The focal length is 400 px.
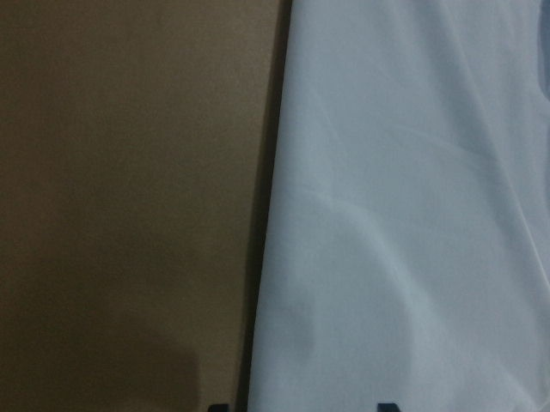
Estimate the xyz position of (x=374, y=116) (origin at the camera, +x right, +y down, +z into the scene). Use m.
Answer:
(0.055, -0.051, 0.221)

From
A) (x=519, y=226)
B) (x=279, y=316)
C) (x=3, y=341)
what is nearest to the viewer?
(x=3, y=341)

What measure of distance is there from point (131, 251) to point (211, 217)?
0.114 feet

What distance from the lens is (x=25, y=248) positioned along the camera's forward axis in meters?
0.13

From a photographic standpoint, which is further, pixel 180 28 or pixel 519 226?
pixel 519 226

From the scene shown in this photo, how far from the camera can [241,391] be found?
0.17 meters

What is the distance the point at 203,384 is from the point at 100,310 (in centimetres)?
5.2

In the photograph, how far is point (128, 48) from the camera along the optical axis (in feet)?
0.49

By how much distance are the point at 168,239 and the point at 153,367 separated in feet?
0.16

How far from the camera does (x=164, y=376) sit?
15.2 centimetres

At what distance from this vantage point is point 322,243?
0.636 feet

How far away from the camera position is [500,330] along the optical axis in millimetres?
287

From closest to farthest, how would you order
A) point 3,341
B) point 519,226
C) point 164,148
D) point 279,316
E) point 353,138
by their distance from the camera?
point 3,341 → point 164,148 → point 279,316 → point 353,138 → point 519,226

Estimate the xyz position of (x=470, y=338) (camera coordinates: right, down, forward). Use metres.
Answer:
(0.130, 0.087, 0.265)

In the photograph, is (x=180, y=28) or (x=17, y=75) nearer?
(x=17, y=75)

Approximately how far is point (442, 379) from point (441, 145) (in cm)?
14.5

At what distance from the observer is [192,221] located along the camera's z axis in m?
0.16

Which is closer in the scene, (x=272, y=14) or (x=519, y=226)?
(x=272, y=14)

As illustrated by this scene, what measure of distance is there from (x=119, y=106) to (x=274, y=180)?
72 millimetres

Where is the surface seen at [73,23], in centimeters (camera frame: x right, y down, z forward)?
(-7.1, -6.5, 13.9)

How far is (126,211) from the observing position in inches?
5.79

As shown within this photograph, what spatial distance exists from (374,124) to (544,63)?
0.724ft

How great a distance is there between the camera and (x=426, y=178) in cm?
24.6
